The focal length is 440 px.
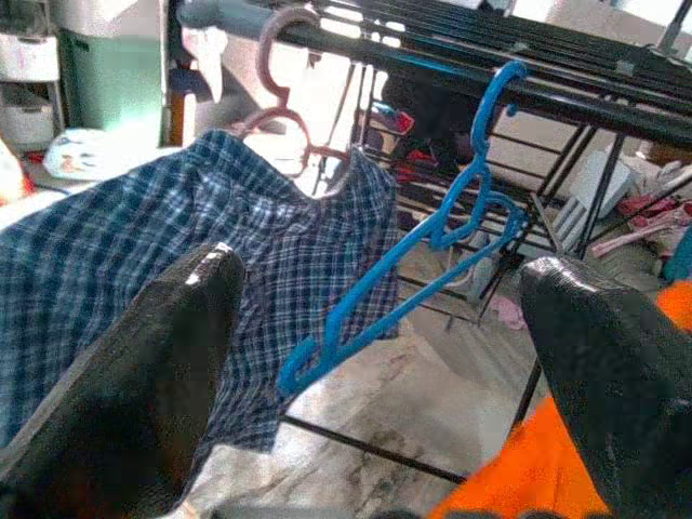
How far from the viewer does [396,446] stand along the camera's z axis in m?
1.043

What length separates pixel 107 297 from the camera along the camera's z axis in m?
0.316

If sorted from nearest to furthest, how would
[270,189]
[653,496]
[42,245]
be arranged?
[653,496] → [42,245] → [270,189]

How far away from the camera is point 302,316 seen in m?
0.411

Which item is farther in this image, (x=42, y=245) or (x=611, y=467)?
(x=42, y=245)

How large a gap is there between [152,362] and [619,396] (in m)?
0.070

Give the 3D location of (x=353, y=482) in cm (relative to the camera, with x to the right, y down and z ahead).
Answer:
(2.0, 48.8, 93.9)

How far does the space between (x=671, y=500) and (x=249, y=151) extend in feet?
1.135

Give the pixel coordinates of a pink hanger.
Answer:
(265, 67)

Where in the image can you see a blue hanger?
(454, 221)

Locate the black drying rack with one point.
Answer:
[433,54]

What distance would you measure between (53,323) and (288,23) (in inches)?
10.68

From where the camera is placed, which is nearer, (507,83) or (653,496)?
(653,496)

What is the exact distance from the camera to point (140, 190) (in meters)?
0.327

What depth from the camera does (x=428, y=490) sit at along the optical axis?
0.964m

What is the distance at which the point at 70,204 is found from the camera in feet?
1.004

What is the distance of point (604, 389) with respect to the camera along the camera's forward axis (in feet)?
0.233

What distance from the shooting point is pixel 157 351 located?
6.4 cm

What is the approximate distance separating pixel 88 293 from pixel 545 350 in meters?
0.312

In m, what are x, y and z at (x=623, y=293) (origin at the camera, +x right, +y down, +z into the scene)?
(0.048, 0.007, 0.075)
